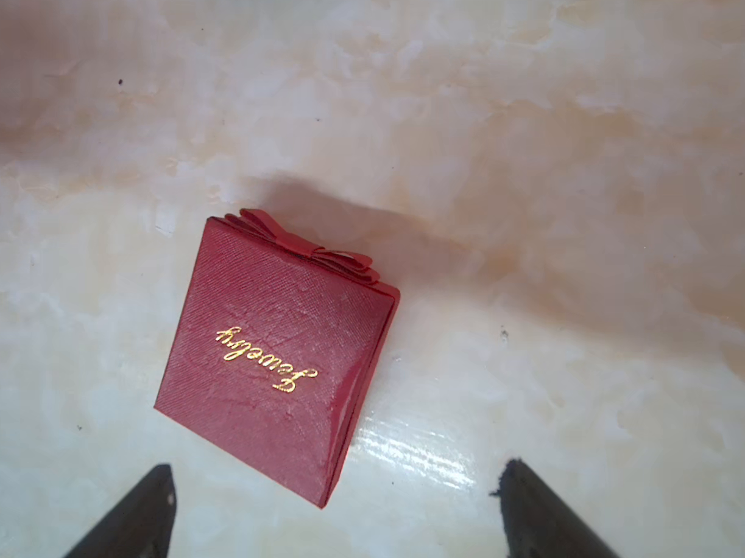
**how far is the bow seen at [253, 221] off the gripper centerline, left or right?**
3.4 centimetres left or so.

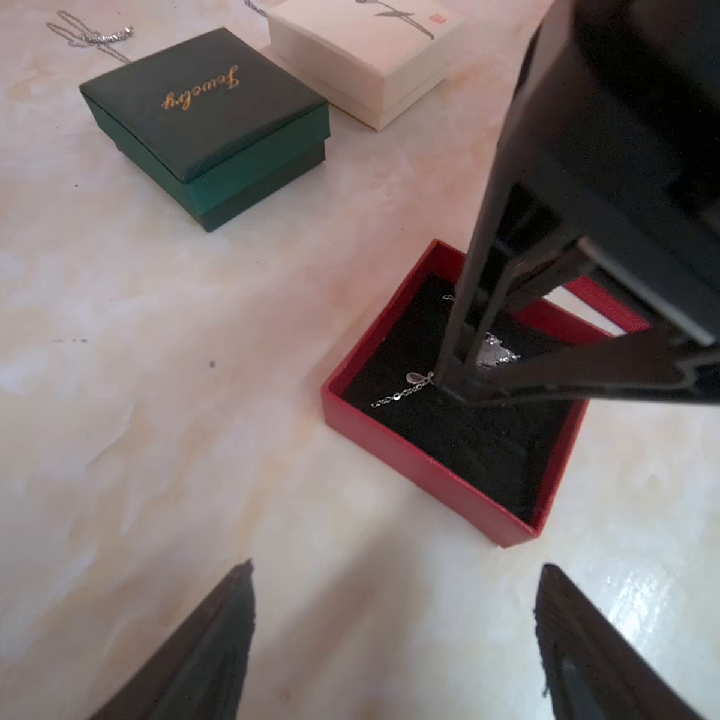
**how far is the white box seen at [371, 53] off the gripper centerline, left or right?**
1.5 centimetres left or so.

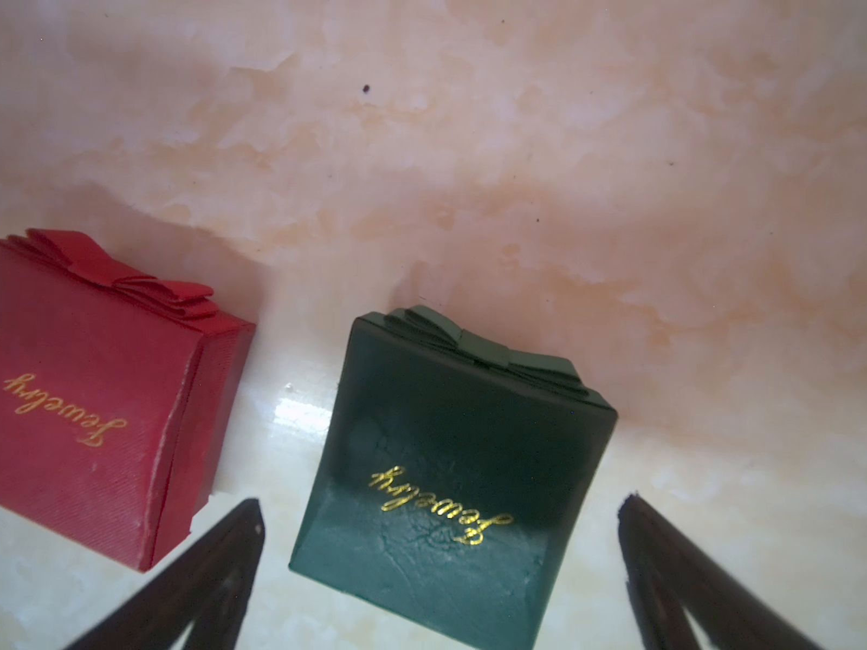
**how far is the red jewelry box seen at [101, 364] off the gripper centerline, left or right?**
11.1 centimetres left or so.

